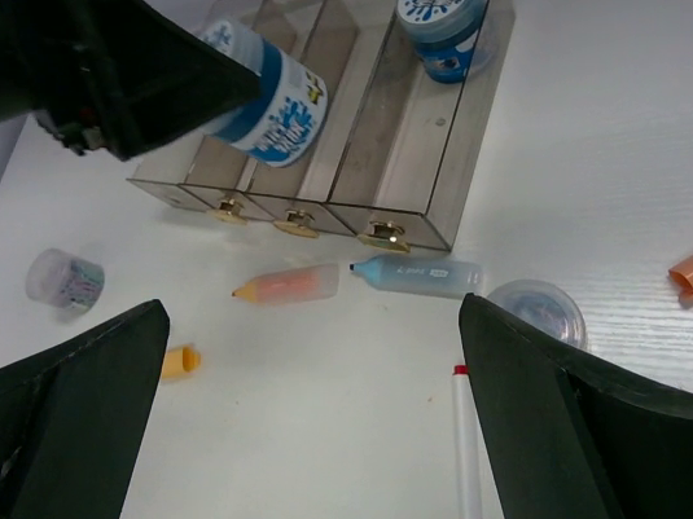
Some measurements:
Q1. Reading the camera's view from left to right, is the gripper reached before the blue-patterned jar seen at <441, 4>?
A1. yes

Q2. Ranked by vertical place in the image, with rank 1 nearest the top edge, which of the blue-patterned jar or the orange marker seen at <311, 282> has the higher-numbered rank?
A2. the orange marker

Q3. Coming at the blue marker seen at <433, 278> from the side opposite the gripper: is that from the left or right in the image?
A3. right

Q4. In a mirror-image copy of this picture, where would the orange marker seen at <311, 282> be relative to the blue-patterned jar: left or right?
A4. right

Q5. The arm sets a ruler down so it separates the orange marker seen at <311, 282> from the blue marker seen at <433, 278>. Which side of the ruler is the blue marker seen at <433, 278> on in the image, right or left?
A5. right

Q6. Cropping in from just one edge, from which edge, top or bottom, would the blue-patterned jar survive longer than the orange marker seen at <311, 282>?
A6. bottom

